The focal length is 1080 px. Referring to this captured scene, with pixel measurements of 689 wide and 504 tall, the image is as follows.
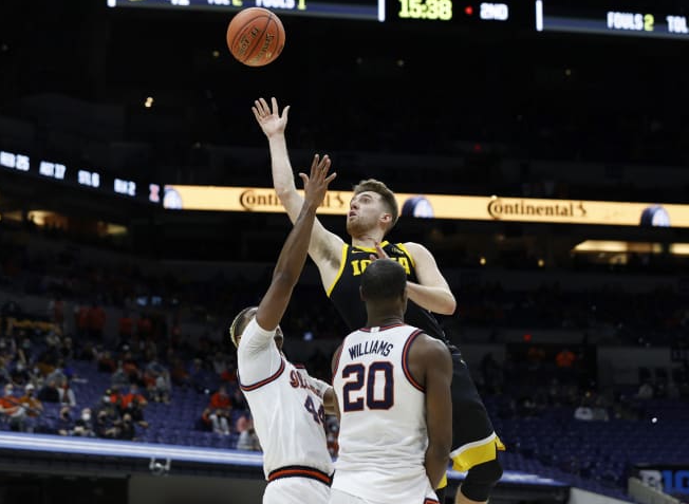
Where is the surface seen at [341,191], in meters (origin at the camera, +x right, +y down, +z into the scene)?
(-0.07, -1.58, 28.50)

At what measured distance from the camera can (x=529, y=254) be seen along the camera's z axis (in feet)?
115

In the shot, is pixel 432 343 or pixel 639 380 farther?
pixel 639 380

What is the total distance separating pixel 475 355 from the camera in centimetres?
3012

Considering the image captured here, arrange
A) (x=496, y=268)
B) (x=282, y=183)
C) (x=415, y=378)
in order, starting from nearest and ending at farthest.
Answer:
(x=415, y=378) < (x=282, y=183) < (x=496, y=268)

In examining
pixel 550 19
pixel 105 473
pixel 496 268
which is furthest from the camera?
pixel 496 268

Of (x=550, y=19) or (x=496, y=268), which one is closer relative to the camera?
(x=550, y=19)

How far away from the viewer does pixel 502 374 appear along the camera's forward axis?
94.3 ft

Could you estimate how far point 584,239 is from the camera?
35.1 meters

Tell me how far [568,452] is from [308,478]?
19.8m

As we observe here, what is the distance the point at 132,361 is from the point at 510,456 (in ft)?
26.9

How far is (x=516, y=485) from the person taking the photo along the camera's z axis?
17391mm

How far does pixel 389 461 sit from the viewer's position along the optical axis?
4.46 meters

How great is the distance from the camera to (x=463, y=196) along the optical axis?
2972 centimetres

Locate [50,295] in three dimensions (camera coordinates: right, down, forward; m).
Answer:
(-7.00, 1.03, 25.77)

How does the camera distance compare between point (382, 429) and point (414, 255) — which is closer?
point (382, 429)

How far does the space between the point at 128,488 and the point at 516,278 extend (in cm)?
1775

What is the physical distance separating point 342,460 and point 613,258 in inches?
1258

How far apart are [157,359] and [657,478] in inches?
448

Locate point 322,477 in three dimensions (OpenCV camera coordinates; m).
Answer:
(-0.10, 1.09, 5.24)

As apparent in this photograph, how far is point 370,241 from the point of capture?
18.6ft

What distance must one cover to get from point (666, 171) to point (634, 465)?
44.9ft

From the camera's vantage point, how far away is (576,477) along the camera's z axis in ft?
69.5
